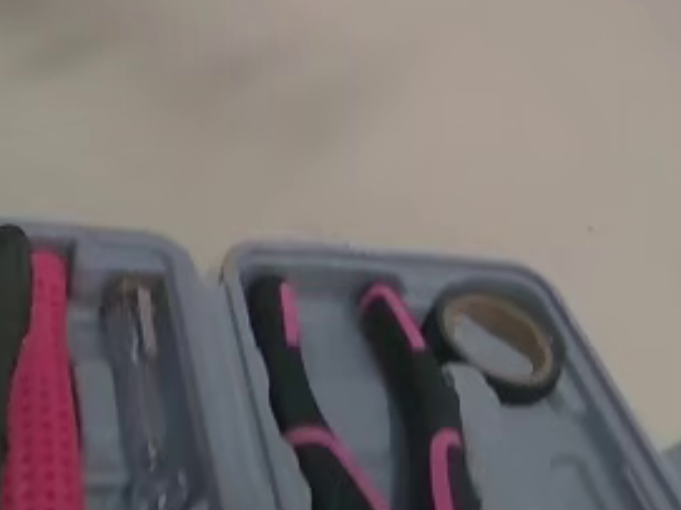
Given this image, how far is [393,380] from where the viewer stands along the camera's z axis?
0.29m

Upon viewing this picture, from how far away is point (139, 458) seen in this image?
0.24 meters

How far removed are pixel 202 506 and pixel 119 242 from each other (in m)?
0.08

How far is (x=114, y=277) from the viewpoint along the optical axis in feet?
0.91

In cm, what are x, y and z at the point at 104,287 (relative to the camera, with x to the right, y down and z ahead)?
(-6.6, 0.9, 27.8)

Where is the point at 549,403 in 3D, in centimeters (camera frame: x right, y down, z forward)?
(6.5, 4.5, 31.5)

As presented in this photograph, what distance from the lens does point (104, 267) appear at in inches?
10.89

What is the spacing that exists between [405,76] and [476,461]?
0.23 meters

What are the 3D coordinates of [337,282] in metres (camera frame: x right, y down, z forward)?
(-0.001, 0.008, 0.316)

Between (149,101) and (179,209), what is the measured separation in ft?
0.21

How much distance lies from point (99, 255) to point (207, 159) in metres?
0.09

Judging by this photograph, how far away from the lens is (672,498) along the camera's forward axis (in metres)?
0.28

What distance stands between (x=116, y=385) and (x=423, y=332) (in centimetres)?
10.6

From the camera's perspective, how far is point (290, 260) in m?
0.31

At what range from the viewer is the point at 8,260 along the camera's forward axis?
0.10 meters

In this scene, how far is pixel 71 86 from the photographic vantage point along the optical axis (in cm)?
36.5

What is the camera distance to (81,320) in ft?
0.89
